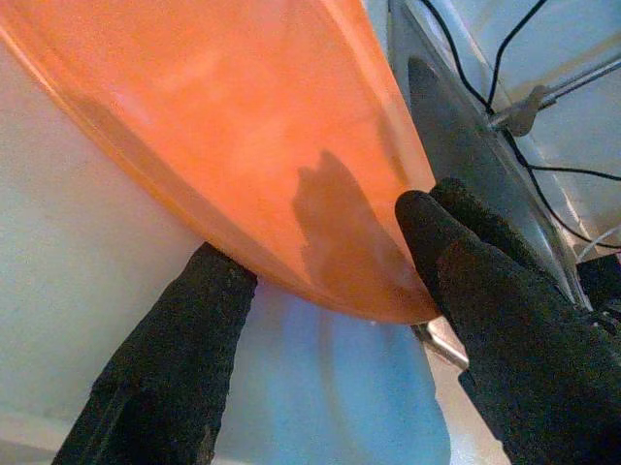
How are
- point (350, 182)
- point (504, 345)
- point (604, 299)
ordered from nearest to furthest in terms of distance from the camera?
point (504, 345), point (350, 182), point (604, 299)

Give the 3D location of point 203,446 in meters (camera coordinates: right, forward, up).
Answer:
(-0.017, 0.064, -0.034)

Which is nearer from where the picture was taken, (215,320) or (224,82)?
(215,320)

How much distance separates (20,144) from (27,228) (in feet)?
0.063

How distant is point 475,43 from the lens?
1.712 feet

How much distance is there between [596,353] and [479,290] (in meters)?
0.023

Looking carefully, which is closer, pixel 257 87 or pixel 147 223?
pixel 147 223

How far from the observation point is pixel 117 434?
54mm

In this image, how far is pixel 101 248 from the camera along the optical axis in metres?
0.089

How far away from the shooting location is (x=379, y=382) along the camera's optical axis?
5.65 inches

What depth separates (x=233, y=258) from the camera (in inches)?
3.29

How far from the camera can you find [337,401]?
123mm

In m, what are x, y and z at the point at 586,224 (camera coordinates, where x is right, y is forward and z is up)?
(0.528, 0.746, 0.026)

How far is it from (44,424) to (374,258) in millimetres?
103

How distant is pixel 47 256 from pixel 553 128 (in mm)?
720

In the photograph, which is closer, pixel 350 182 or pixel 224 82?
pixel 224 82

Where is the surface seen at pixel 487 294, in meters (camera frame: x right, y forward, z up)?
(0.034, 0.075, -0.011)

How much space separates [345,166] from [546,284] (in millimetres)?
117

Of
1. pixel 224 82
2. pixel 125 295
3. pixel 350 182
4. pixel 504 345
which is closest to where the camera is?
pixel 504 345

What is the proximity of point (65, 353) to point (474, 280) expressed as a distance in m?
0.083

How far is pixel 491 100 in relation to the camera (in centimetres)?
56.5

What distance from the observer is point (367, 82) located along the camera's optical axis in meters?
0.233

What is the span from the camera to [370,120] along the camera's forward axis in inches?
8.67
